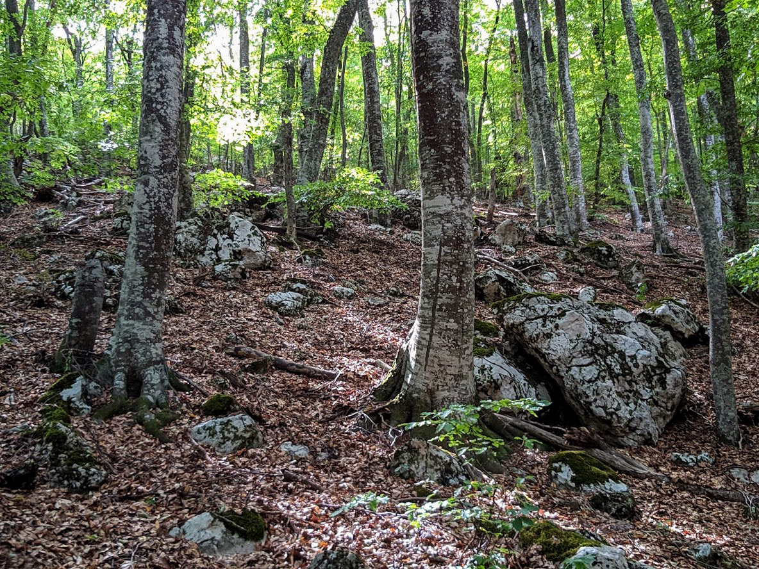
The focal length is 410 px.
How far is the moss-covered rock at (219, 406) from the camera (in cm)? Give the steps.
Opposite edges: (201, 408), (236, 403)
Real size ~ 41.4 cm
Apparent size = sqrt((236 - 201)**2 + (408 - 403)**2) = 35 px
Distance = focal length * real size / apparent size = 410 * 41.4 / 35 = 485.0 cm
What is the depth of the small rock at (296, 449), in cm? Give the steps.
Opposite edges: (279, 447), (309, 454)
Real size ~ 33.7 cm
Apparent size = sqrt((309 - 279)**2 + (454 - 447)**2) = 31 px
Distance = focal length * real size / apparent size = 410 * 33.7 / 31 = 445.7 cm
